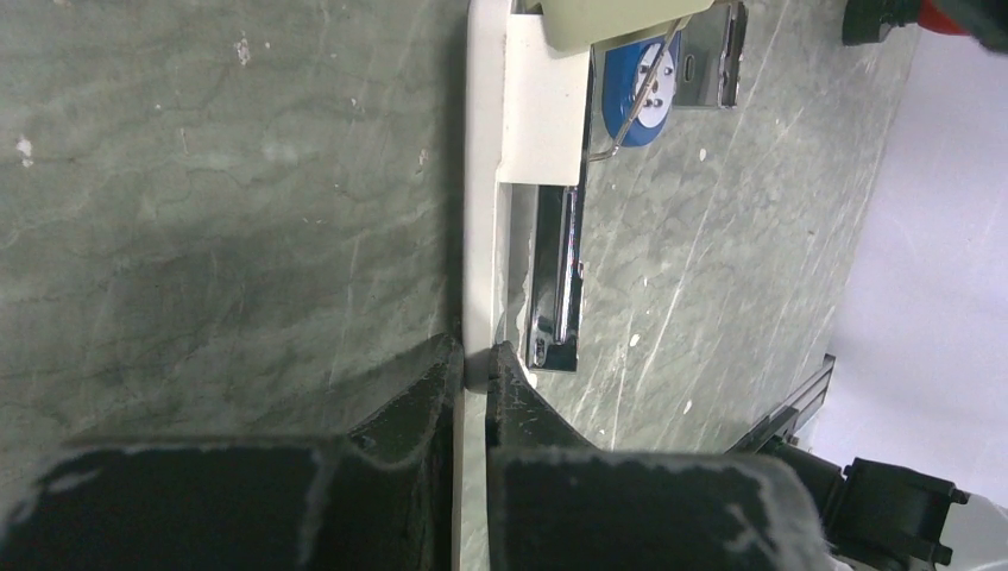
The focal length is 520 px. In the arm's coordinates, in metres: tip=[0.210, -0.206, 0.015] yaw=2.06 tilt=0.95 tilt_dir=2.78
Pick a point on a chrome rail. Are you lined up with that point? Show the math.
Chrome rail: at (559, 274)
Where the gripper would land if lowered straight down: (453, 336)
Error right in the picture ≈ 0.010 m
Error up in the picture ≈ 0.025 m
Picture right, in the arm's axes = (cos(yaw), sin(yaw)) = (cos(2.06), sin(2.06)) = (-0.470, 0.883)
Picture up, in the arm's axes = (-sin(yaw), cos(yaw)) = (-0.883, -0.470)
Move = error right × picture right + error up × picture up = 0.010 × (-0.470, 0.883) + 0.025 × (-0.883, -0.470) = (-0.027, -0.003) m
Target = tip + move = (0.210, -0.206) + (-0.027, -0.003) = (0.183, -0.209) m
Length of the move = √((-0.027)² + (-0.003)²) = 0.027 m
Lined up (within 0.02 m)? 0.027 ≥ 0.02, so no
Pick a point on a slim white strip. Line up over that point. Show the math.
Slim white strip: at (480, 215)
Where the gripper would land if lowered straight down: (453, 336)
Error right in the picture ≈ -0.010 m, after correcting for the viewing angle (in raw pixels, the point is right of the landing spot)
Error up in the picture ≈ 0.041 m
Picture right, in the arm's axes = (cos(yaw), sin(yaw)) = (cos(2.06), sin(2.06)) = (-0.470, 0.883)
Picture up, in the arm's axes = (-sin(yaw), cos(yaw)) = (-0.883, -0.470)
Move = error right × picture right + error up × picture up = -0.010 × (-0.470, 0.883) + 0.041 × (-0.883, -0.470) = (-0.032, -0.028) m
Target = tip + move = (0.210, -0.206) + (-0.032, -0.028) = (0.178, -0.234) m
Length of the move = √((-0.032)² + (-0.028)²) = 0.043 m
Lined up already (within 0.02 m)? 0.043 ≥ 0.02, so no
